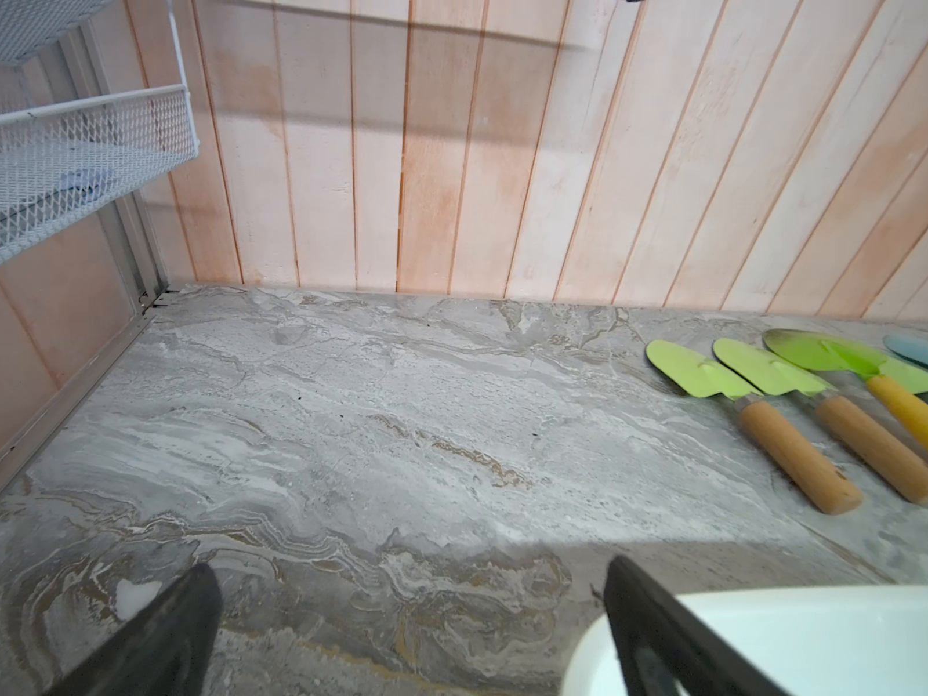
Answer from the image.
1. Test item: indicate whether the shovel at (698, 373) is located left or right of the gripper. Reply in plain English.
For the shovel at (698, 373), it's right.
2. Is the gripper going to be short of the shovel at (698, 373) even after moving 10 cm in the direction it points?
yes
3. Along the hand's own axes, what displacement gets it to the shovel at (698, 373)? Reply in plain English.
Go 24.5 cm to the right, 7.5 cm down and 22.8 cm forward.
